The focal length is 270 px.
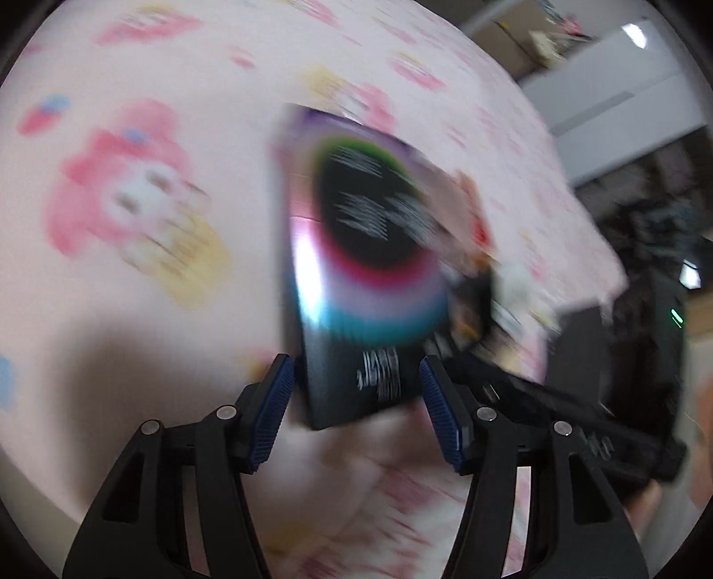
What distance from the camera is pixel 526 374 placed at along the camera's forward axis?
0.890 feet

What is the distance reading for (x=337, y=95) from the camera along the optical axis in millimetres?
179

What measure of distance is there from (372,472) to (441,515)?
0.312 ft

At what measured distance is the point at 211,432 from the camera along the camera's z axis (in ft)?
0.21

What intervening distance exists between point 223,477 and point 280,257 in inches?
4.06

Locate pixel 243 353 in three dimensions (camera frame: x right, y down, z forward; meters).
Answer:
(-0.049, 0.028, 0.112)

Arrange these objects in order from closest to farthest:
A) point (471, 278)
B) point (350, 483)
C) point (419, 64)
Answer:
point (350, 483)
point (471, 278)
point (419, 64)

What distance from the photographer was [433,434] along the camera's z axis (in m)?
0.16

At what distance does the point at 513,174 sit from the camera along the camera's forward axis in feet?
1.26

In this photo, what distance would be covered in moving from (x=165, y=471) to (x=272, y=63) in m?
0.24

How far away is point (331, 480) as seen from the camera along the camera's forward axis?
12.0cm

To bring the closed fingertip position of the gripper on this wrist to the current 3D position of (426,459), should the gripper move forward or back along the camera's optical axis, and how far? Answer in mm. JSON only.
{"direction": "forward", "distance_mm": 25}

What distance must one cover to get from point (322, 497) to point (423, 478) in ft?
0.25

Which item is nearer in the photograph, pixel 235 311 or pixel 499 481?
pixel 499 481

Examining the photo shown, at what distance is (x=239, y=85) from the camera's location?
12.7cm

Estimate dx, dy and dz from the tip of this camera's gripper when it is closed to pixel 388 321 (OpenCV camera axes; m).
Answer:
(0.017, -0.019, 0.006)

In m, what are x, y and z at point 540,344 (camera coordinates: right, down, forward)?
(0.256, 0.074, 0.312)

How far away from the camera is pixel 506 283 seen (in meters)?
0.23

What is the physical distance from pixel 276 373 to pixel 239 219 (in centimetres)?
7.4

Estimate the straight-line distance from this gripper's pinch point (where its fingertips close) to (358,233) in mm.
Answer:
64

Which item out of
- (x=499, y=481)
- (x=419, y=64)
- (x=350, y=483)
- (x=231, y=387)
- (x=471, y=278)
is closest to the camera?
(x=499, y=481)

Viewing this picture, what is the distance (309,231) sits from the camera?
0.408 feet

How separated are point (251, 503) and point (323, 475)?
4.1 centimetres

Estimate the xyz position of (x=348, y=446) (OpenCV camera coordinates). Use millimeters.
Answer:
(-4, 83, 130)

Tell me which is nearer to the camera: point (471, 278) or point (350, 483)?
point (350, 483)

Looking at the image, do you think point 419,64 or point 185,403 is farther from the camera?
point 419,64

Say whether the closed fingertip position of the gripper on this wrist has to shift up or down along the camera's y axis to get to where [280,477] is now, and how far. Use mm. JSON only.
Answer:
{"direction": "down", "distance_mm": 56}
